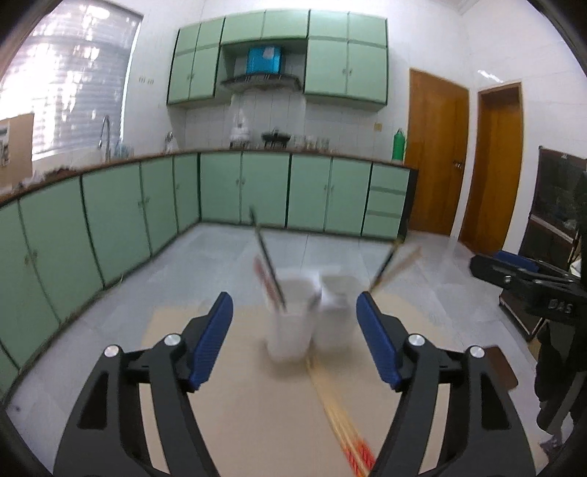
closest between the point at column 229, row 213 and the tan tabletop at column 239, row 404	The tan tabletop at column 239, row 404.
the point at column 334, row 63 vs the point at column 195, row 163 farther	The point at column 195, row 163.
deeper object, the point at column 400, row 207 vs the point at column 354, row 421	The point at column 400, row 207.
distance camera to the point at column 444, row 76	173 cm.
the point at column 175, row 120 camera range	216 cm.
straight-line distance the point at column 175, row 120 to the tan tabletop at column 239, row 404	288 cm.
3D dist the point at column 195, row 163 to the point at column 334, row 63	165 cm.
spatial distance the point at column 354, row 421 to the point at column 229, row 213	220 cm.
